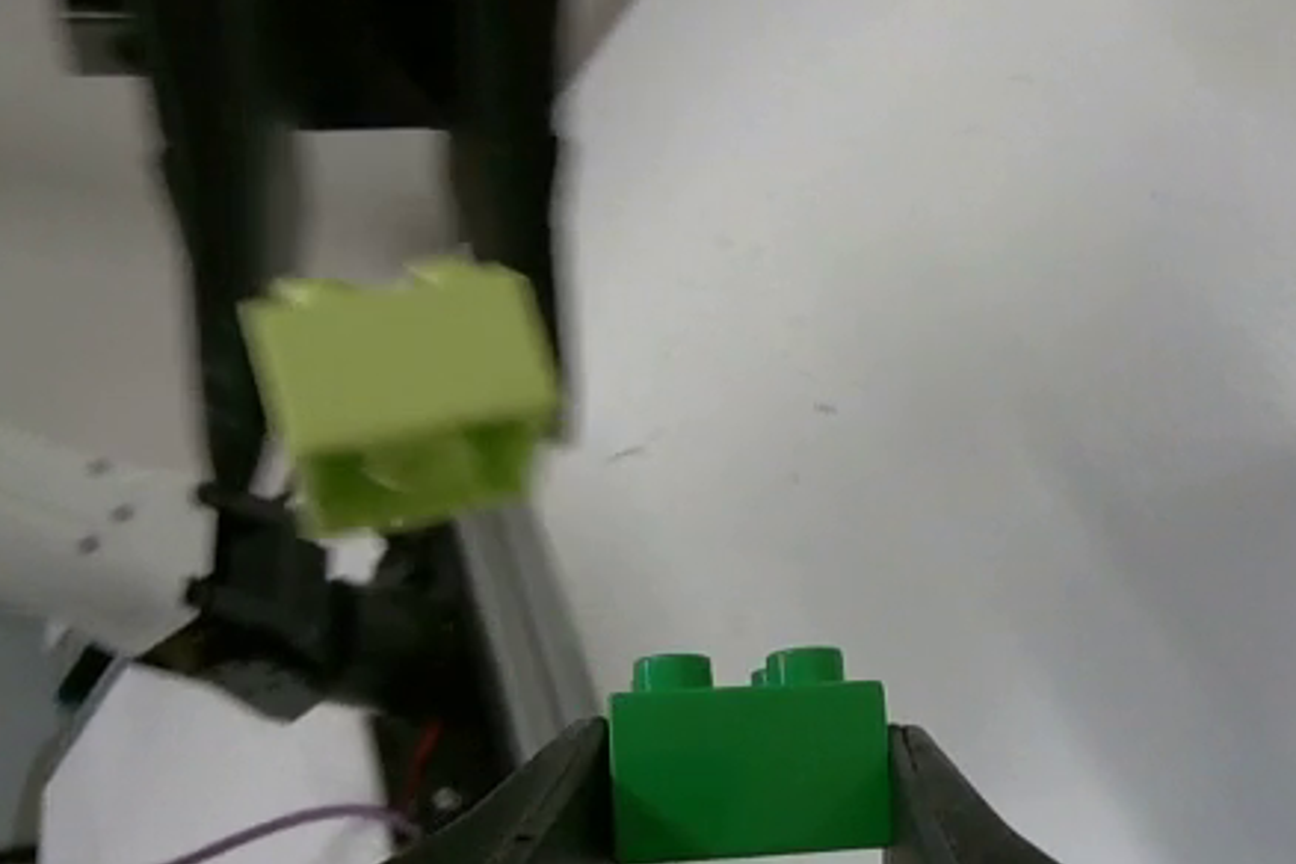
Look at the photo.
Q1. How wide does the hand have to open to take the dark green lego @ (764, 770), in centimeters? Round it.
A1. 2 centimeters

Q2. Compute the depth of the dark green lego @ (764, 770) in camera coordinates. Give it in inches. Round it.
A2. 5 inches

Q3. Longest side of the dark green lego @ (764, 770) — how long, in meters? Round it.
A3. 0.03 meters

